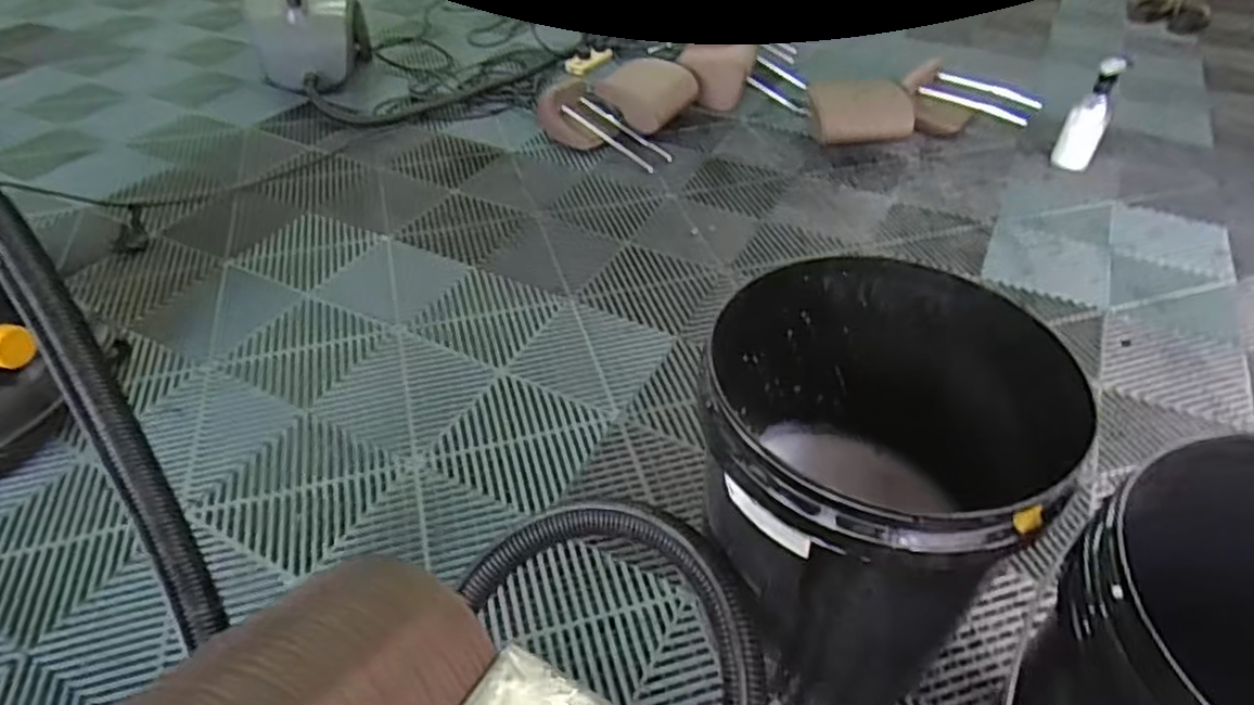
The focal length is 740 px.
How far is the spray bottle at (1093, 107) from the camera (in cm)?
151.7
